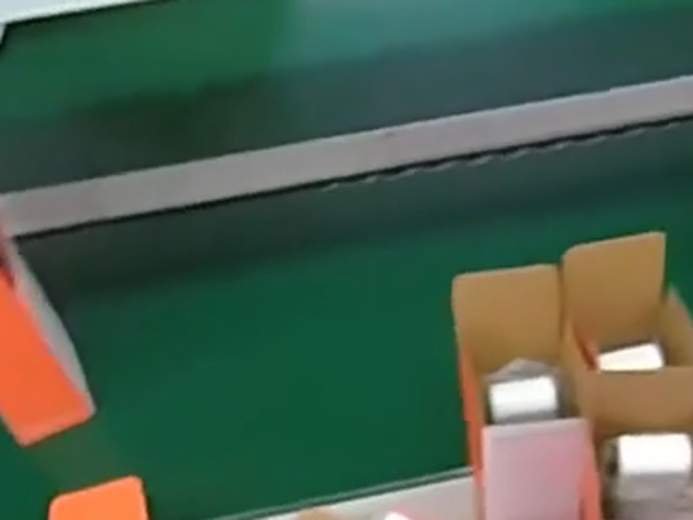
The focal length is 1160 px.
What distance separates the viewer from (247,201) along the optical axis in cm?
102.7

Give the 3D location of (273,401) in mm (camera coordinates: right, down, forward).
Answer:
(-64, 125, 1076)

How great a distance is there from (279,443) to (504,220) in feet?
0.944

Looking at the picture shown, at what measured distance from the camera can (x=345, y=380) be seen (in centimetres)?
108.4

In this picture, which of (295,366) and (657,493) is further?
(295,366)

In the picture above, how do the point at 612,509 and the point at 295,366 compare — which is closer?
the point at 612,509

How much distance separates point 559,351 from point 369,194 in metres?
0.371

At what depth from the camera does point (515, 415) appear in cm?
70.4

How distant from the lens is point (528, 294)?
687 mm

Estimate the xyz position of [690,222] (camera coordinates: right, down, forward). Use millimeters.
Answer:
(297, -33, 980)

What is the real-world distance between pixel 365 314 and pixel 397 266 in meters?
0.053

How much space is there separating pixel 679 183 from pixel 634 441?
38.2 cm

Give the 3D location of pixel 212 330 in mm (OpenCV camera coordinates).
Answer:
(-117, 61, 1051)

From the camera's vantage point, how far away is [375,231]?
41.39 inches

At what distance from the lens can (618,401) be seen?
0.681 m

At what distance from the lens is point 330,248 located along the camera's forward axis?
3.452 ft

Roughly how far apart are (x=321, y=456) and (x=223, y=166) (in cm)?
27.9

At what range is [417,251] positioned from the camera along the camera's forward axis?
1055 millimetres

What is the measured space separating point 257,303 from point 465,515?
0.955 feet

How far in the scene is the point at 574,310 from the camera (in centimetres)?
69.3
